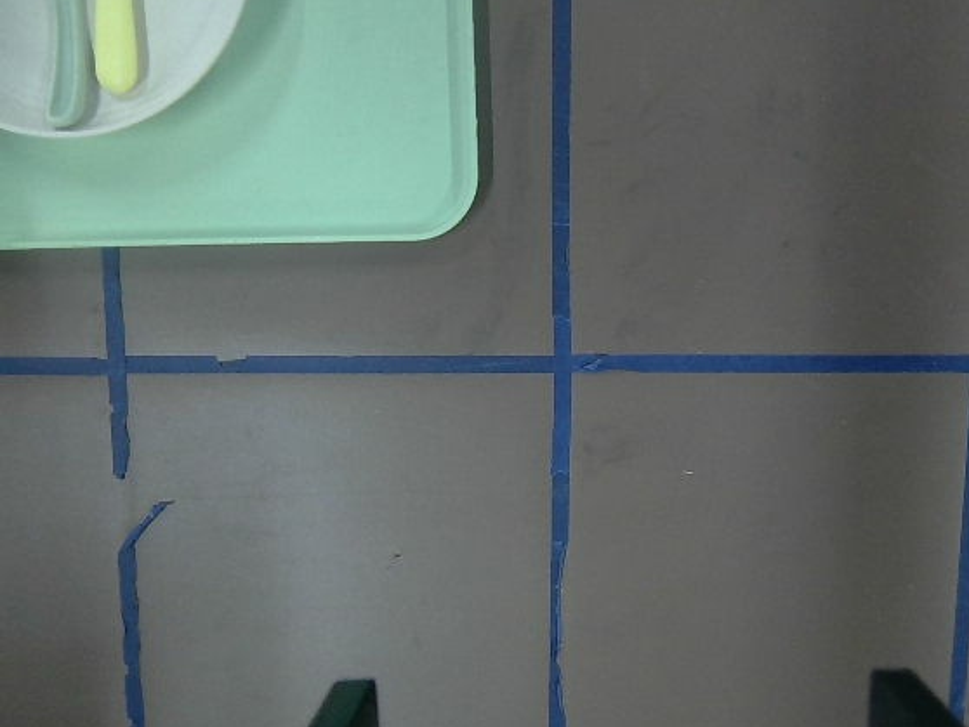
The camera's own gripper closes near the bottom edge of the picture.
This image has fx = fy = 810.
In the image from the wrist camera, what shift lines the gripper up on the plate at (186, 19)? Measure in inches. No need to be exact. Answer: left 8 / up 9
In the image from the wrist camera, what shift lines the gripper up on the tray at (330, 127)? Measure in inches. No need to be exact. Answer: left 5 / up 7
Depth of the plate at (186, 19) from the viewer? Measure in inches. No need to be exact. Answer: 16
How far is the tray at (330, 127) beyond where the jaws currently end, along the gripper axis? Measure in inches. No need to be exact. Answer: 11
